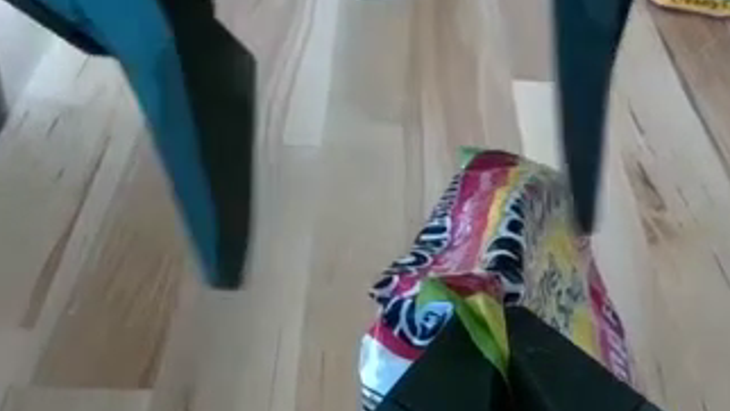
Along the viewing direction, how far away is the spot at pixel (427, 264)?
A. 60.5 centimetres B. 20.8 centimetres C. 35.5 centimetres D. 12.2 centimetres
D. 12.2 centimetres
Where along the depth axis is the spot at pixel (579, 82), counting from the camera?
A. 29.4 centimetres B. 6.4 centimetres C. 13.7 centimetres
C. 13.7 centimetres
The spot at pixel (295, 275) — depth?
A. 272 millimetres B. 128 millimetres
A. 272 millimetres
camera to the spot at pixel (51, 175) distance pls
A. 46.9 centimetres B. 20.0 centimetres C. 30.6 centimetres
C. 30.6 centimetres
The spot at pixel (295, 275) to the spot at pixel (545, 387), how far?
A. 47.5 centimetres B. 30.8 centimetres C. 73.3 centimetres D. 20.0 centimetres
D. 20.0 centimetres
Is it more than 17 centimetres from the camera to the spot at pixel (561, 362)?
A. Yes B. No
B. No
